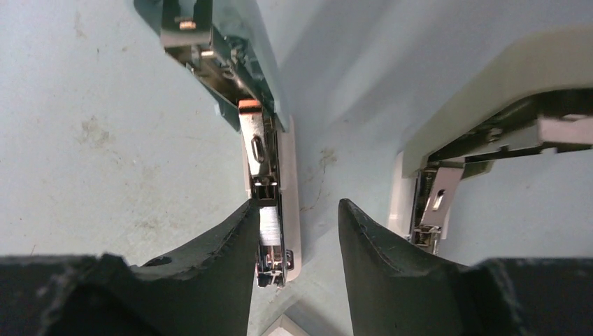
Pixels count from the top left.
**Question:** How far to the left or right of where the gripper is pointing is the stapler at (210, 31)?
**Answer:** left by 1.9 cm

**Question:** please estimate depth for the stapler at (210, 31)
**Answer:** 6.8 cm

